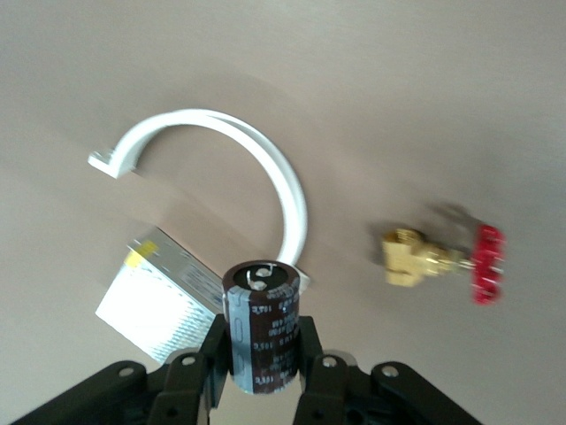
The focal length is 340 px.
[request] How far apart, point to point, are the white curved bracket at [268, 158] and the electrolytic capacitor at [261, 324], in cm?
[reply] approx. 13.2 cm
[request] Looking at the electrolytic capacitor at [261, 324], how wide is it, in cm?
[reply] approx. 2.7 cm
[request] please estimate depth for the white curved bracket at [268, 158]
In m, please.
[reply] approx. 0.231 m
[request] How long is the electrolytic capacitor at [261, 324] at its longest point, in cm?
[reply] approx. 5.2 cm
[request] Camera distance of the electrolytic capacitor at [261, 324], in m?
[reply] approx. 0.125 m
